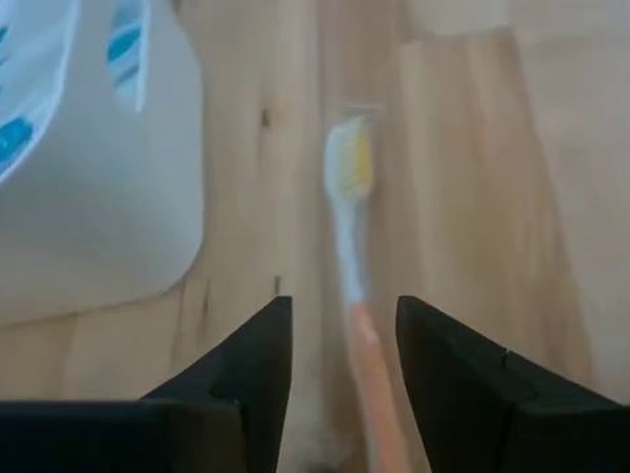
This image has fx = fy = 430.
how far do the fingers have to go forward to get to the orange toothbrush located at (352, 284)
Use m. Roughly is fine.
0.03
